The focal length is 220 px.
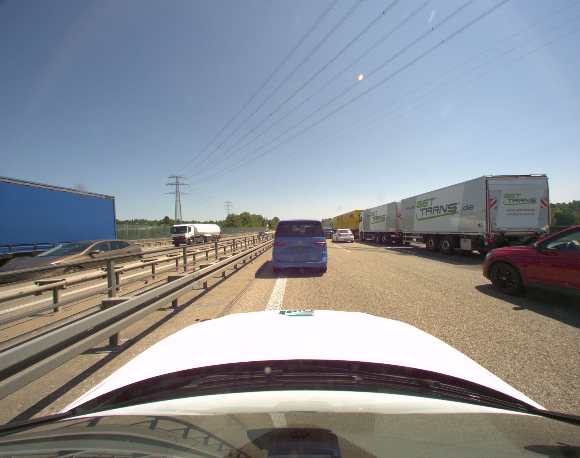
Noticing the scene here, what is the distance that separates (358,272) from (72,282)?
7361mm

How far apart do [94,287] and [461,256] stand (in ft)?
49.3

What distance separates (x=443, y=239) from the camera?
12.0 metres

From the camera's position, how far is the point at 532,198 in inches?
364

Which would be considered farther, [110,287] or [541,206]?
[541,206]

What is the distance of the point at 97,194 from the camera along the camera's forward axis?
11.8 metres

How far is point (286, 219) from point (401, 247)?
12.4 m

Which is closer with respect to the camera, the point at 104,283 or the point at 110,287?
the point at 110,287

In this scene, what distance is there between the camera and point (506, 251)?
15.9ft

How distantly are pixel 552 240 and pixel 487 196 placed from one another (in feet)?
19.8

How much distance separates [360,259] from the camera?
10526 millimetres

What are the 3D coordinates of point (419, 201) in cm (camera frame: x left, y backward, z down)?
(-815, -1414, -168)

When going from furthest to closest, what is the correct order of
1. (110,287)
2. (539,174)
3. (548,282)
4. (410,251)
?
(410,251) → (539,174) → (110,287) → (548,282)

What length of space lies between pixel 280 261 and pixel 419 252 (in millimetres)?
9710

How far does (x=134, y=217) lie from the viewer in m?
14.4

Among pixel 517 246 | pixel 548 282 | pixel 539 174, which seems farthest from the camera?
pixel 539 174

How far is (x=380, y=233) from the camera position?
2109 centimetres

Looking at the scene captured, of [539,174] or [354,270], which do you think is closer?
[354,270]

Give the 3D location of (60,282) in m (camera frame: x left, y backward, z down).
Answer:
(4.60, -4.27, 1.07)

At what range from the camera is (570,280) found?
12.0 ft

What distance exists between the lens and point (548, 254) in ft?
13.2

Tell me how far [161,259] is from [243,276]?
8.97 feet

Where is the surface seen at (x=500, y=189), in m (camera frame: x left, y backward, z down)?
(-8.76, -9.19, -1.60)
